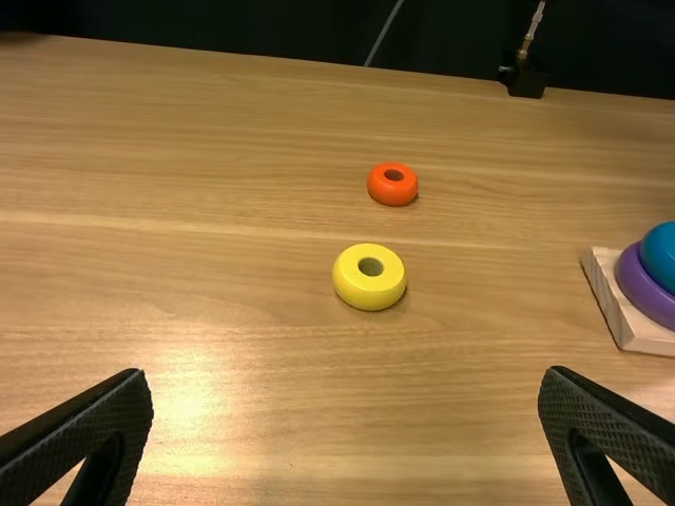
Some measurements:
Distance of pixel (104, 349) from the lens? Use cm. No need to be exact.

22 cm.

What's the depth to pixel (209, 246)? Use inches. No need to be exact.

11 in.

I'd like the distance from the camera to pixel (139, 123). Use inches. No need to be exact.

16 in.

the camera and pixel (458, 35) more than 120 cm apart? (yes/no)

No.

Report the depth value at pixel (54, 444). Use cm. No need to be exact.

6 cm.

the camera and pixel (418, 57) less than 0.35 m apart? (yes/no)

No.

